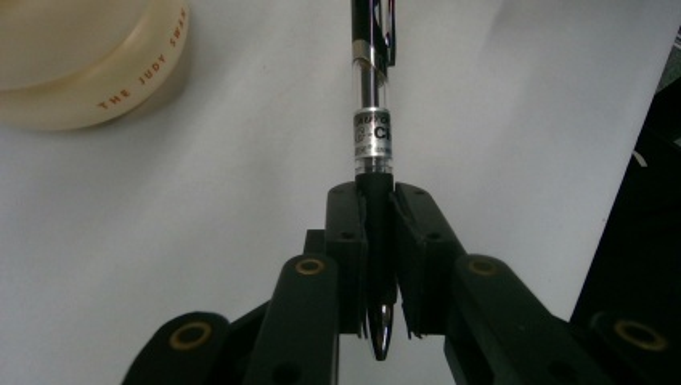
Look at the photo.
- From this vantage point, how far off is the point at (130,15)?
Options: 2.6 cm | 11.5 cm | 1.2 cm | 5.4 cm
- 11.5 cm
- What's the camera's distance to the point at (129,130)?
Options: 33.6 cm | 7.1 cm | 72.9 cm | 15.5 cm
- 15.5 cm
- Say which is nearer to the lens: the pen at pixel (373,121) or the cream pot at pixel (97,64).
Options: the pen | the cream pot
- the pen
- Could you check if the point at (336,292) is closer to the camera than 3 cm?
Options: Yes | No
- No
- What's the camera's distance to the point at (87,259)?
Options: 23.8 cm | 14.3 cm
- 14.3 cm
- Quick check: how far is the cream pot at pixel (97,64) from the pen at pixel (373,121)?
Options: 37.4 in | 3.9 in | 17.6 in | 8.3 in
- 3.9 in
